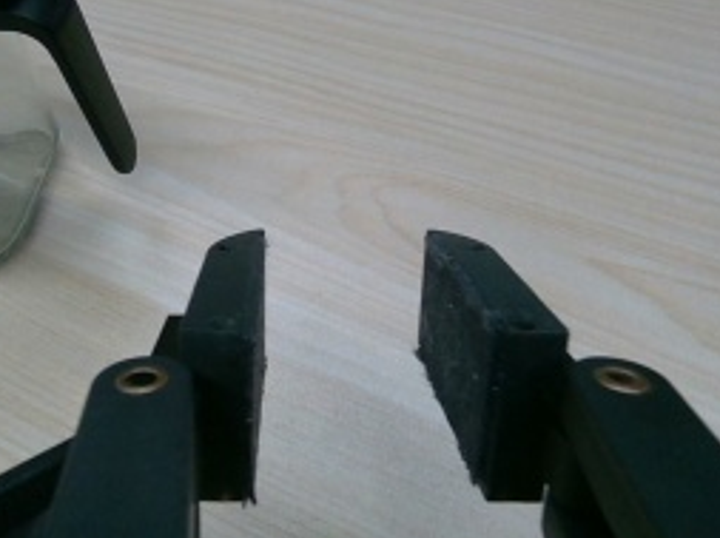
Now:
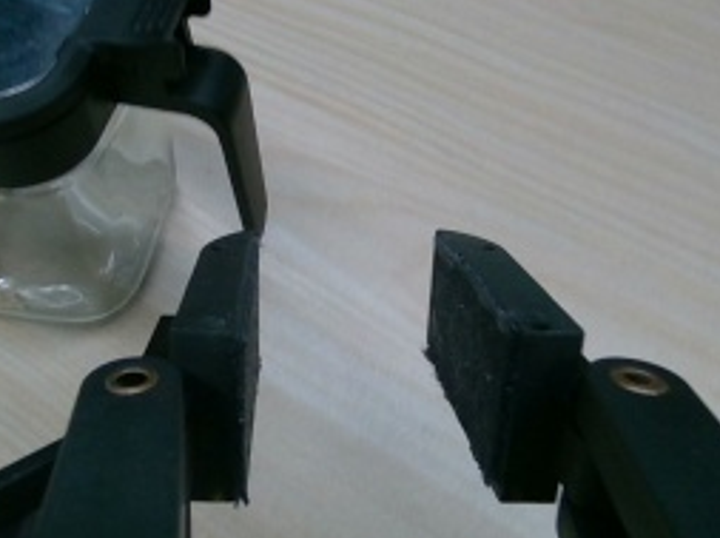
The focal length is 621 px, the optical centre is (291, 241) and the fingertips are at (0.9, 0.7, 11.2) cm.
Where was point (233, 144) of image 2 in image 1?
[66, 57]
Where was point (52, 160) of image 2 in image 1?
out of view
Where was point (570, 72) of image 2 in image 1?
[441, 14]
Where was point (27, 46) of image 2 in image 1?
out of view
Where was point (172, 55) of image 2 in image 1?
out of view
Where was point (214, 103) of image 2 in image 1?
[41, 20]
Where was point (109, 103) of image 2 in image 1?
out of view
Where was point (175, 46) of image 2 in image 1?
out of view
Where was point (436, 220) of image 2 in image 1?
[315, 149]
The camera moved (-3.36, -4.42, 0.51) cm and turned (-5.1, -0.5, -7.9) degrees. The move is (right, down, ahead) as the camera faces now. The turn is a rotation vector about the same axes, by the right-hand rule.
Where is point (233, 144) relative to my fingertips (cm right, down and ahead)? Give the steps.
Match in image 1: (66, 57)
Lens distortion: small
With the camera's turn undone = (66, 57) rotated by (5.1, 0.5, 7.9) degrees = (97, -34)
Shift in y = -34 − 144 = -178 px
Pixels from centre = -34 − 241 = -275 px
Depth = (focal length × move down − pixels from centre × move ahead) ÷ shift = (621 × (-4.42) − (-275) × 0.51) ÷ (-178) = (-2744.82 − (-140.25)) ÷ (-178) = -2604.57 ÷ (-178) = 14.6 cm
Right of the camera = (x − centre x) × depth ÷ focal length = (233 − 291) × 14.6 ÷ 621 = -1.4 cm
Down from the camera = (y − centre y) × depth ÷ focal length = (144 − 241) × 14.6 ÷ 621 = -2.3 cm
From the fingertips = (right, down, depth) − fingertips = (-1.4, -2.3, 14.6) − (0.9, 0.7, 11.2) = (-2.3, -3.0, 3.4) cm
If I closed now, would that point be between the fingertips? no
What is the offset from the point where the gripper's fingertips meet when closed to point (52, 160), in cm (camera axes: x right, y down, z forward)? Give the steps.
Match in image 1: out of view, so can't triangulate
Estimated depth ≈ 12.2 cm
Right of the camera = (x − centre x) × depth ÷ focal length = (52 − 291) × 12.2 ÷ 621 = -4.7 cm
Down from the camera = (y − centre y) × depth ÷ focal length = (160 − 241) × 12.2 ÷ 621 = -1.6 cm
From the fingertips = (right, down, depth) − fingertips = (-4.7, -1.6, 12.2) − (0.9, 0.7, 11.2) = (-5.6, -2.3, 1.0) cm
If I closed now, would that point be between the fingertips? no
